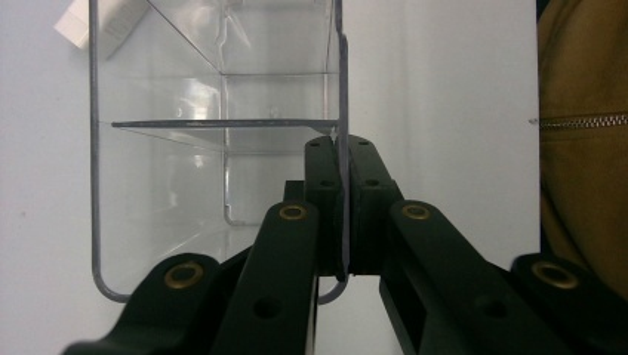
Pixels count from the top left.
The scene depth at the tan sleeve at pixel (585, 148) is 21.9 centimeters.
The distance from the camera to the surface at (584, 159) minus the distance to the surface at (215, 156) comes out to 4.1 centimeters.
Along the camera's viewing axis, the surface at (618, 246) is 21.6 centimeters out.
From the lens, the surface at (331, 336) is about 17.8 centimeters away.
